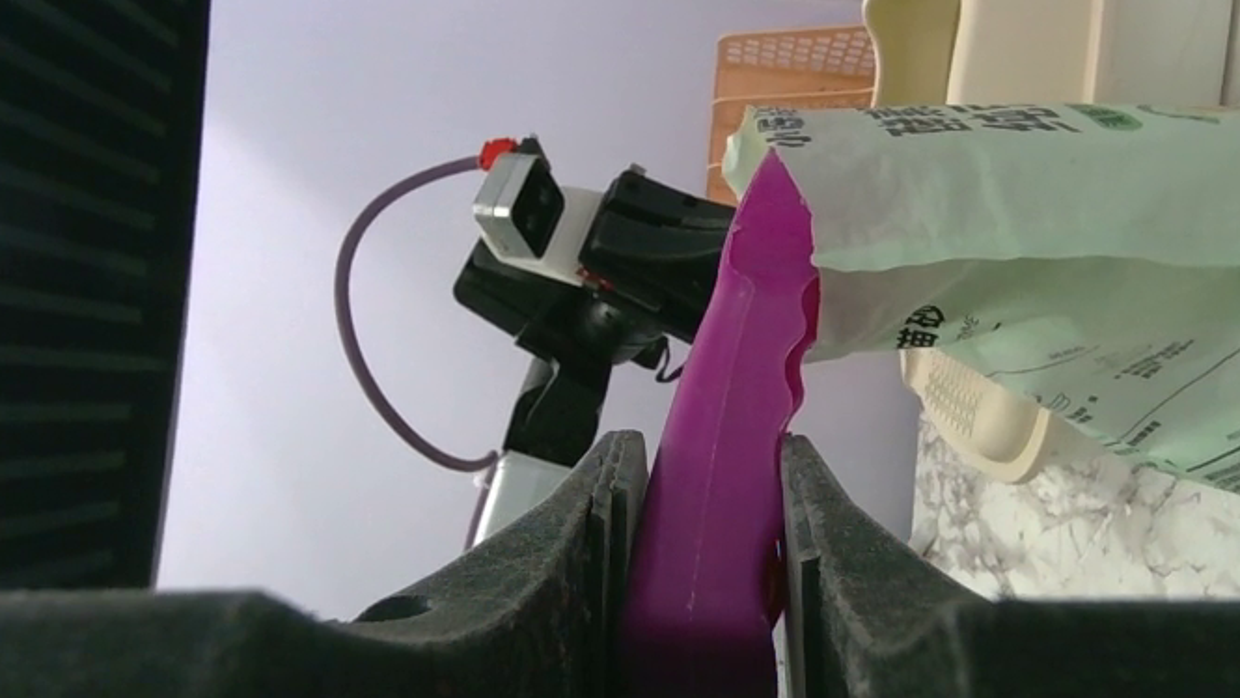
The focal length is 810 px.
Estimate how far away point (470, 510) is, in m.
1.009
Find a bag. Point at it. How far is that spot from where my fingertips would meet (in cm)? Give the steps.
Where the fingertips would meet: pixel (712, 447), depth ≈ 14.9 cm
Bag: pixel (1222, 275), depth ≈ 20.2 cm
Forward = object depth - fingertip depth = 20.2 - 14.9 = 5.3 cm
Right of the fingertips ≈ 12.6 cm
Down from the fingertips ≈ -3.6 cm
Total distance = sqrt(forward^2 + right^2 + down^2) = sqrt(5.3^2 + 12.6^2 + (-3.6)^2) = 14.1 cm
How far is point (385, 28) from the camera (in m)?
1.030
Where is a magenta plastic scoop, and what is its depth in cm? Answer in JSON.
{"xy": [705, 583], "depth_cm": 10.8}
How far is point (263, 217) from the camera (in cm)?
101.5
